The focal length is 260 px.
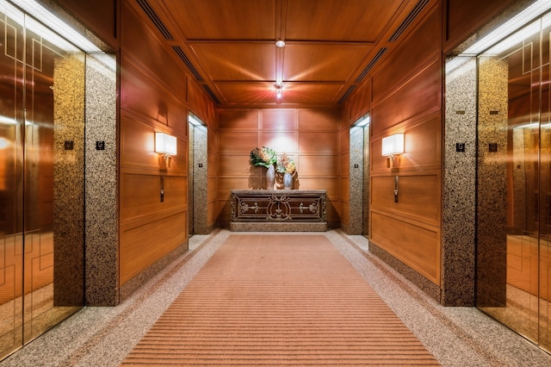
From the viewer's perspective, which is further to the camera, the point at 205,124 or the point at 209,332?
the point at 205,124

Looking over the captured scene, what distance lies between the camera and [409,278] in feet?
10.4

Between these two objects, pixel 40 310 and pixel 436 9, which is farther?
pixel 436 9

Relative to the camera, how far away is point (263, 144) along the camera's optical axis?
662 centimetres

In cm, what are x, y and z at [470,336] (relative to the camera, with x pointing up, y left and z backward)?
(-119, -152, -203)

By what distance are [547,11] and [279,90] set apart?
12.9 feet

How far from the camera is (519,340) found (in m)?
1.98

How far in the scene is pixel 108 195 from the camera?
2.49 m

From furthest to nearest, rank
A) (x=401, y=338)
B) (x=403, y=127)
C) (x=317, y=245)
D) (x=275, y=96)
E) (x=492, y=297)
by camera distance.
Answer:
(x=275, y=96) → (x=317, y=245) → (x=403, y=127) → (x=492, y=297) → (x=401, y=338)

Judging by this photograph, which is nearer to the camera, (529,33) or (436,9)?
(529,33)

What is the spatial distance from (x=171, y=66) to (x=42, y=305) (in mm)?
3162

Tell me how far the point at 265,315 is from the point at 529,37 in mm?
3211

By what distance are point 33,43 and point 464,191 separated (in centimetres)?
395

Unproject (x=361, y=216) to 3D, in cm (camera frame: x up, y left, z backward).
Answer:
(-74, -191, -579)

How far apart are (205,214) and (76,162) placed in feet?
11.3

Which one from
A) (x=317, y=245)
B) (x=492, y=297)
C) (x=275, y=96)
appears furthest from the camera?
(x=275, y=96)

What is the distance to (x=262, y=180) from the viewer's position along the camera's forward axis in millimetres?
6660

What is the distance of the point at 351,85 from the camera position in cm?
502

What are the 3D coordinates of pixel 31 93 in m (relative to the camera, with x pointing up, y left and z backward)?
(0.70, 1.90, -2.02)

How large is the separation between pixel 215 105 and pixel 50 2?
4.57 metres

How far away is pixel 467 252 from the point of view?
2531mm

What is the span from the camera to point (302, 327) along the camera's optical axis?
2.14m

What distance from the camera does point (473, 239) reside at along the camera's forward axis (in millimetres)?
2521
